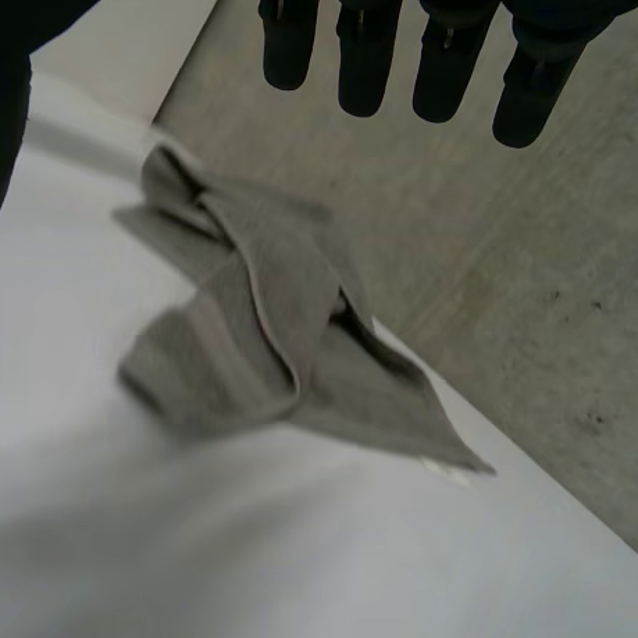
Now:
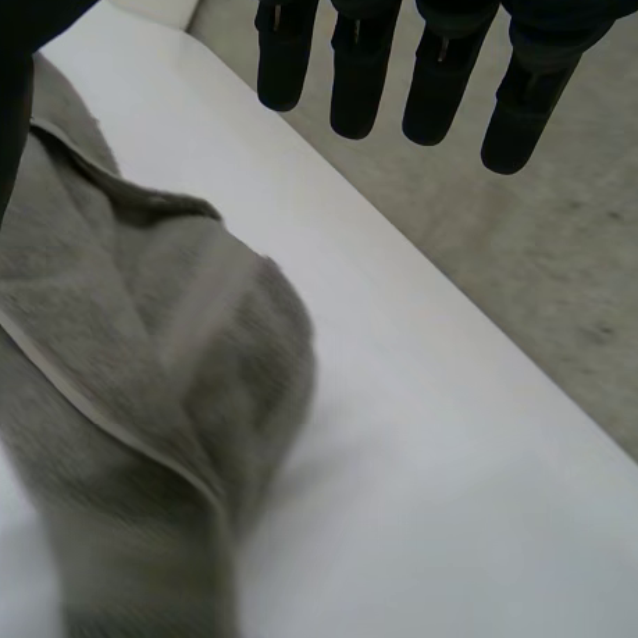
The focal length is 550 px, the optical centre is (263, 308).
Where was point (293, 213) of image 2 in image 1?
hidden
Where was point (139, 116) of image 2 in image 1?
[121, 194]
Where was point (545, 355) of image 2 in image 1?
[539, 447]
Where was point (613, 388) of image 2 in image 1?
[613, 480]
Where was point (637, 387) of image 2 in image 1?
[637, 478]
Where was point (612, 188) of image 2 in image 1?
[591, 278]
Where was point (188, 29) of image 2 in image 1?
[155, 119]
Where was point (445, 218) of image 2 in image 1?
[425, 308]
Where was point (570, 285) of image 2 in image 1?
[558, 374]
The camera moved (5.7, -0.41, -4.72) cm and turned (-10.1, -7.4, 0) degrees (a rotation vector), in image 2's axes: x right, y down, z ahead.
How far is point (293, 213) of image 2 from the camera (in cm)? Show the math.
In image 1: hidden, so can't triangulate
Estimated depth: about 57.4 cm
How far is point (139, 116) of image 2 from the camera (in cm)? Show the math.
In image 1: (121, 194)
Lens distortion: small
Corrected for the turn = (121, 194) rotated by (10.1, 7.4, 0) degrees = (189, 92)
Shift in x = 189 - 139 = 50 px
Pixels from centre = 189 - 263 = -74 px
Depth = (focal length * move right - pixels from centre * move ahead) / shift = (550 * 5.7 - (-74) * (-4.72)) / 50 = (3135 - 349.28) / 50 = 2785.72 / 50 = 55.7 cm
